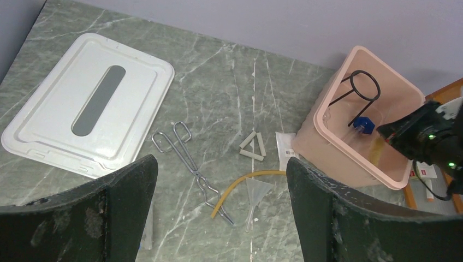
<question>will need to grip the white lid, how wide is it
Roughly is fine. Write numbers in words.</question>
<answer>Two hundred sixteen millimetres.</answer>
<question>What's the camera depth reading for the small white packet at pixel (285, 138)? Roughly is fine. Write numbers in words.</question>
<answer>Five hundred sixty-five millimetres.</answer>
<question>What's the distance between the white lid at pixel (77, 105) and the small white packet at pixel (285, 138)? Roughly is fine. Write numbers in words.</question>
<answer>Four hundred forty-five millimetres.</answer>
